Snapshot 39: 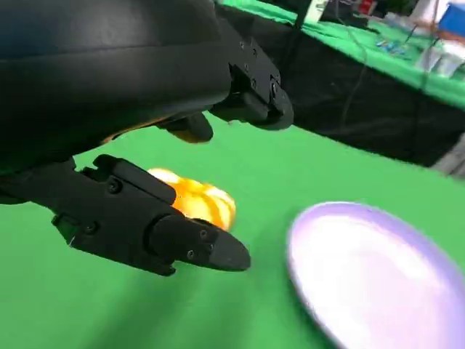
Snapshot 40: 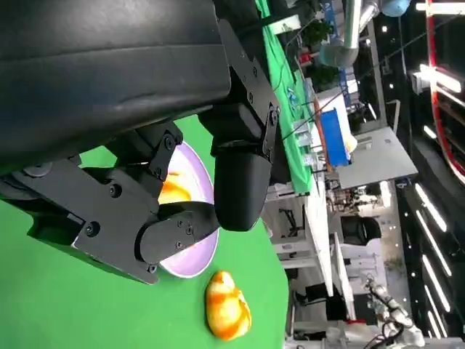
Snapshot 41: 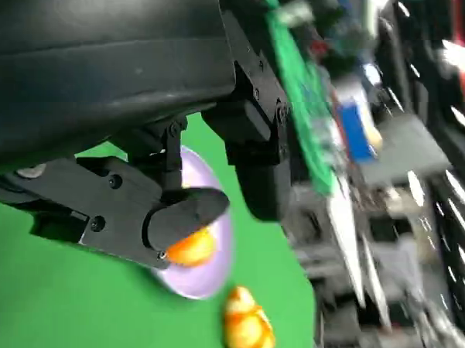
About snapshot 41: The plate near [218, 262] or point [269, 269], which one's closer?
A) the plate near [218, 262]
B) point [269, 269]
A)
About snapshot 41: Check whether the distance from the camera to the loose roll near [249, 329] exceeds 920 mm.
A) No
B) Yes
A)
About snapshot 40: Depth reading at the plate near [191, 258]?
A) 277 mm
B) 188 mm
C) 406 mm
C)
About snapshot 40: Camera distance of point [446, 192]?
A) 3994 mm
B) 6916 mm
A)
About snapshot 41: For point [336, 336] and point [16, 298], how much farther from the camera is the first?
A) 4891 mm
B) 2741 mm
B)
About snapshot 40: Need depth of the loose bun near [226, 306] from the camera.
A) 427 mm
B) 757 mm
A)
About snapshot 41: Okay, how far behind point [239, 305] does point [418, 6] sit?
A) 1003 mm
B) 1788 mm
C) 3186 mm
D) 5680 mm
C)
